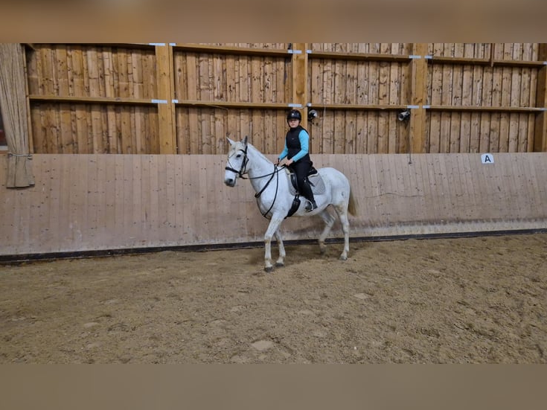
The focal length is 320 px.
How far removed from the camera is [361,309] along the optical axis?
113 inches

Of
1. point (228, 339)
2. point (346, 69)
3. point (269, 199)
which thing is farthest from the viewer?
point (346, 69)

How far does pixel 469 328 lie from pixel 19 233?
5538 mm

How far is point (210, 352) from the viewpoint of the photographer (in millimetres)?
2206

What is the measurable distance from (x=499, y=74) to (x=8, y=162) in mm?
9227

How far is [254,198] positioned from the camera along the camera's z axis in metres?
5.31

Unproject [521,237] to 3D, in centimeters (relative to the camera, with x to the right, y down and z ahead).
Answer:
(429, 57, 557)

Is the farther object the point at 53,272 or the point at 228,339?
the point at 53,272

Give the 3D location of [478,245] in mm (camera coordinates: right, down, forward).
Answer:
(3260, 640, 5121)

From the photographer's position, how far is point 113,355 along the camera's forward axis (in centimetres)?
214

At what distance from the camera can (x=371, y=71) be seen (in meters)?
6.53

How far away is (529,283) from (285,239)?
3.20 meters

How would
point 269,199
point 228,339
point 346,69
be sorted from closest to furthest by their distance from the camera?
point 228,339 < point 269,199 < point 346,69

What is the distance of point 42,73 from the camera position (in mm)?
5193

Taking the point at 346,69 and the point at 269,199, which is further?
the point at 346,69

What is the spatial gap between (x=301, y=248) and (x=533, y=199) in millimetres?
4665

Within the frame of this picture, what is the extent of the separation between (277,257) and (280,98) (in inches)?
128

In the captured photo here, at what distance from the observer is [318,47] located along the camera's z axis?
640 cm

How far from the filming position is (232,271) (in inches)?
157

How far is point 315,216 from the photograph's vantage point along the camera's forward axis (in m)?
5.48

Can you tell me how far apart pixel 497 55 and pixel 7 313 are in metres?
8.97

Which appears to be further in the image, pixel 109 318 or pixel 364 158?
pixel 364 158

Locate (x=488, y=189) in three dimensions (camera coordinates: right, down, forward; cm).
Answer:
(403, -29, 602)
